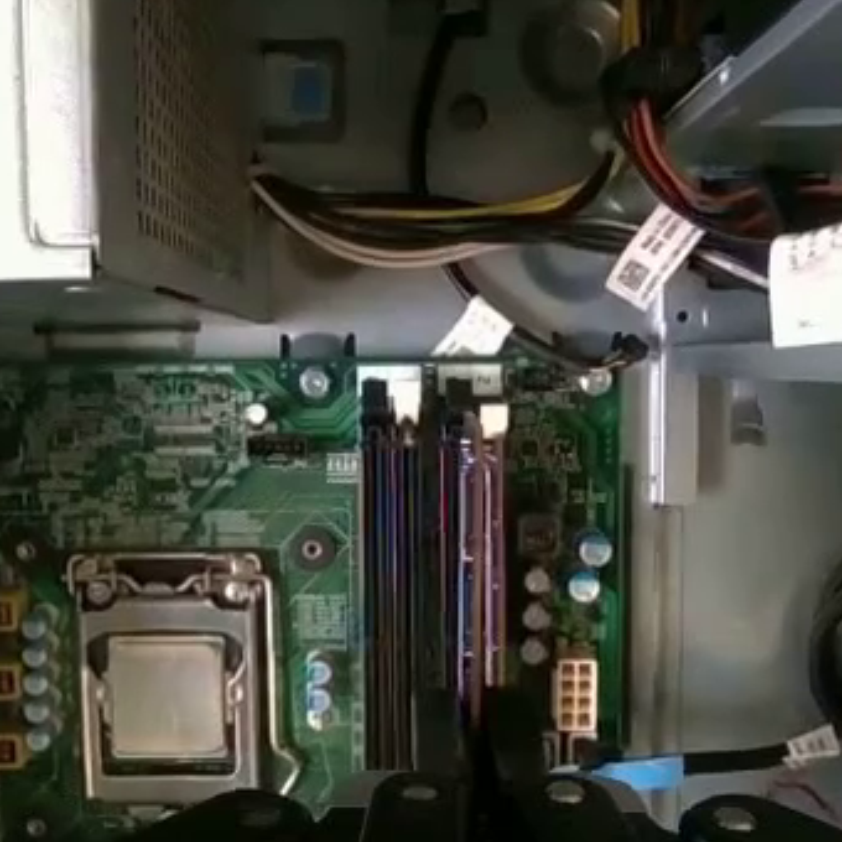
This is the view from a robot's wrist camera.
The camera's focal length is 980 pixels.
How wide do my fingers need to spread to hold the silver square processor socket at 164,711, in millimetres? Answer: ~31 millimetres.
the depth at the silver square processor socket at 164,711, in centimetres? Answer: ~25.5 centimetres.
